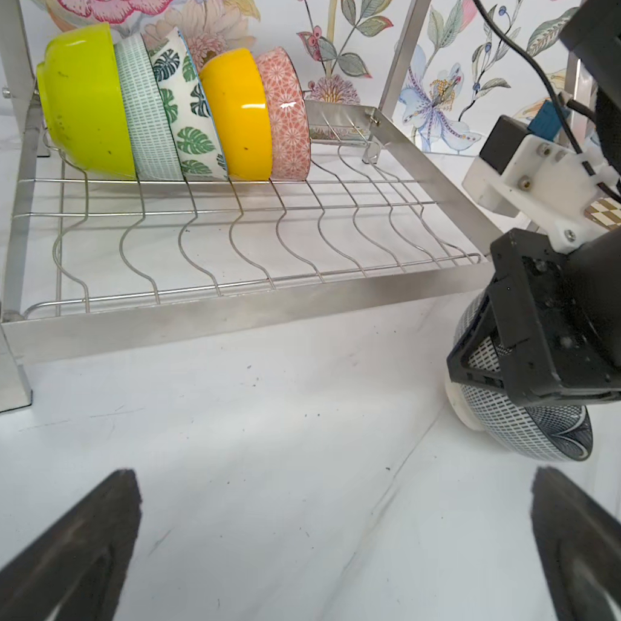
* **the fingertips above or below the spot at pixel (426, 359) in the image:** Below
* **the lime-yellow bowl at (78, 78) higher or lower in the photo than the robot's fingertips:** Higher
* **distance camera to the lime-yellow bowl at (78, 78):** 0.280m
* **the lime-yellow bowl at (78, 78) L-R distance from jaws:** Left 0.174m
